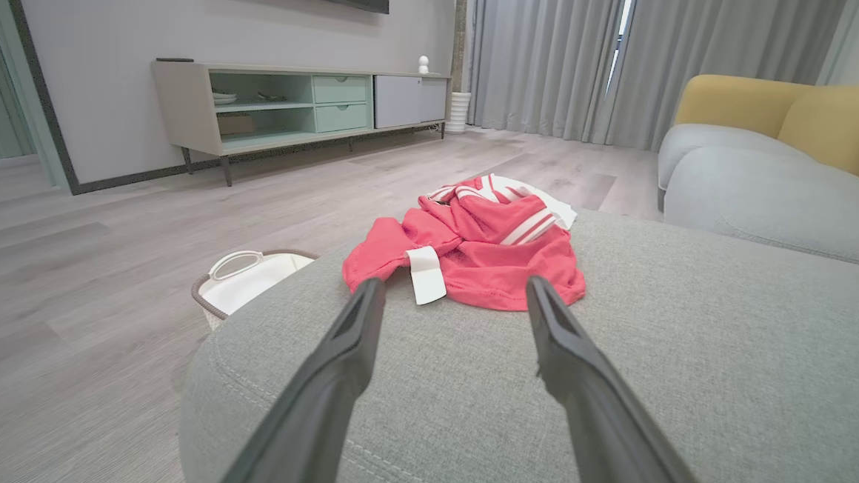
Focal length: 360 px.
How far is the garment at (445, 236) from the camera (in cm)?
33.9
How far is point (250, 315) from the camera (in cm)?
29.3
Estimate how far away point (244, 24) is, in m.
1.794
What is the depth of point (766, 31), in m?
2.693
